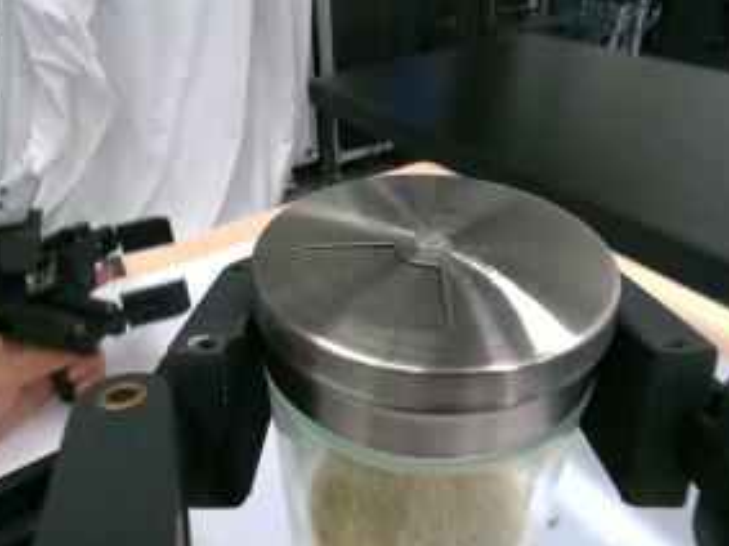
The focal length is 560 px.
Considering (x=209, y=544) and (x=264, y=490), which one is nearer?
(x=209, y=544)

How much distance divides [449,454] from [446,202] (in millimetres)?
44

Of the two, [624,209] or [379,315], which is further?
[624,209]

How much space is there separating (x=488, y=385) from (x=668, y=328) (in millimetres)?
31

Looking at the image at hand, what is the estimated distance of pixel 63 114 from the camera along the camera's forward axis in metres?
1.469

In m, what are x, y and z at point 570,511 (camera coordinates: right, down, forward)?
(0.122, 0.141, 0.333)

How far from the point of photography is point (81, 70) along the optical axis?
1.457 metres

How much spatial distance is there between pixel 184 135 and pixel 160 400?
176.9 cm

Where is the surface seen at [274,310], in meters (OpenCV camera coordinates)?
(-0.012, 0.005, 0.072)

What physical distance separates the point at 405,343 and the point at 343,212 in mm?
33

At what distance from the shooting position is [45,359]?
0.355 metres

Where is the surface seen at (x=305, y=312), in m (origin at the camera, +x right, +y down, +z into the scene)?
(-0.008, 0.005, 0.072)

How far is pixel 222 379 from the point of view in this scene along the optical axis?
0.234 ft

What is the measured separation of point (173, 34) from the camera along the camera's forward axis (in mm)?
1584

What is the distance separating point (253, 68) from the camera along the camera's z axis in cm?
169.9

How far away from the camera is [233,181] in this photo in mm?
1779

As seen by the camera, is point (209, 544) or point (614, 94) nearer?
point (614, 94)

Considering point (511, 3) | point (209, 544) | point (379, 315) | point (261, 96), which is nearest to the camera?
point (379, 315)

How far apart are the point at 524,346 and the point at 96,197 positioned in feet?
5.992

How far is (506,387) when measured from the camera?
6.5 centimetres

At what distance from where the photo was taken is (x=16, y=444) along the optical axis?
1.263 feet

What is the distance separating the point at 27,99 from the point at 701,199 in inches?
65.04

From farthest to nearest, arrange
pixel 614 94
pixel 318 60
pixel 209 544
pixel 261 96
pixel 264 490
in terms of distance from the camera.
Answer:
pixel 318 60, pixel 261 96, pixel 264 490, pixel 209 544, pixel 614 94
